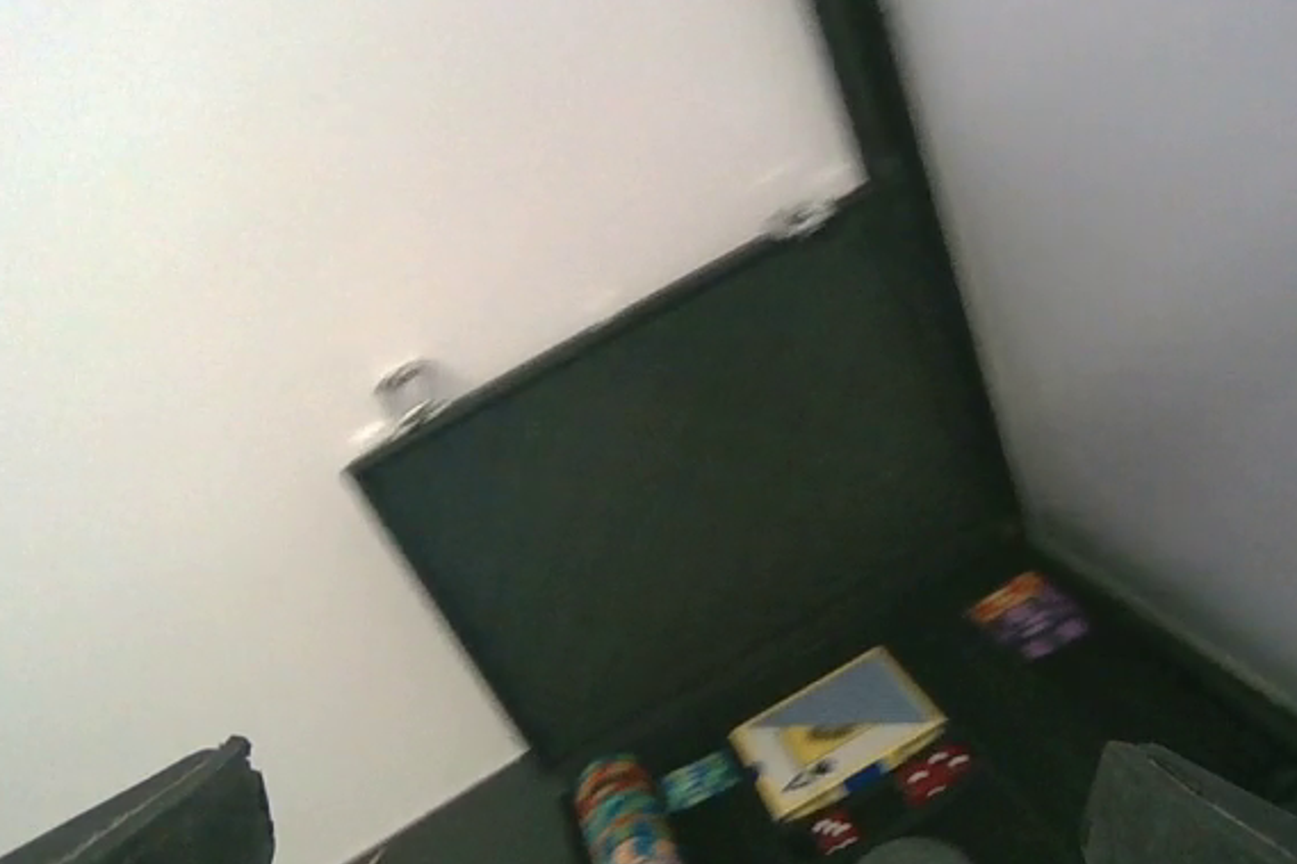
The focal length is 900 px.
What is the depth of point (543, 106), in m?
0.411
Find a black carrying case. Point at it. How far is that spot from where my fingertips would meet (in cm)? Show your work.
Where the fingertips would meet: pixel (677, 794), depth ≈ 9.6 cm
Black carrying case: pixel (744, 486), depth ≈ 46.4 cm
Ahead = object depth − fingertip depth = 46.4 − 9.6 = 36.8 cm
Right of the fingertips ≈ 4.5 cm
Down from the fingertips ≈ -3.2 cm
Straight-line distance = √(ahead² + right² + down²) = √(36.8² + 4.5² + (-3.2)²) = 37.2 cm
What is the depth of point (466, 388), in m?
0.456
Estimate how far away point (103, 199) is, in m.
0.371
